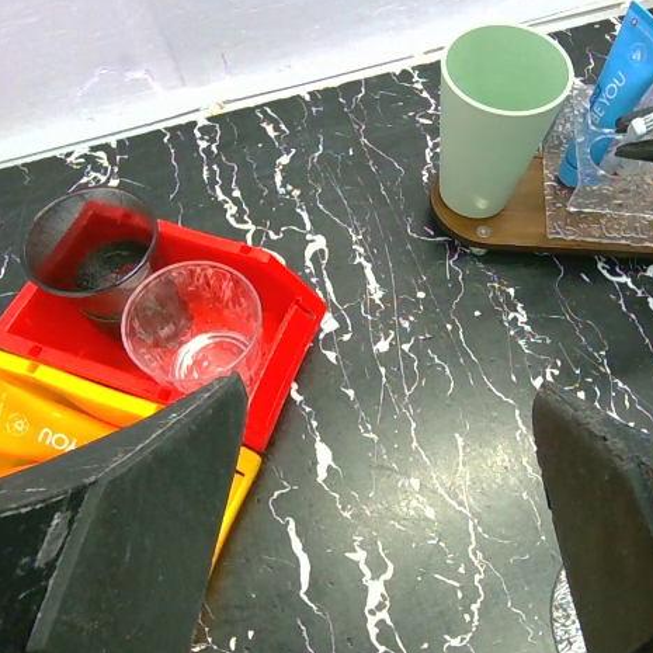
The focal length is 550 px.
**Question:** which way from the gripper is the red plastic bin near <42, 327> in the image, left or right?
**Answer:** left

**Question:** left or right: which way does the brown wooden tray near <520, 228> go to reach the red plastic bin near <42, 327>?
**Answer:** left

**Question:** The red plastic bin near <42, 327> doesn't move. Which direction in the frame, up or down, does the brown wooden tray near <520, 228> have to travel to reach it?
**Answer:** down

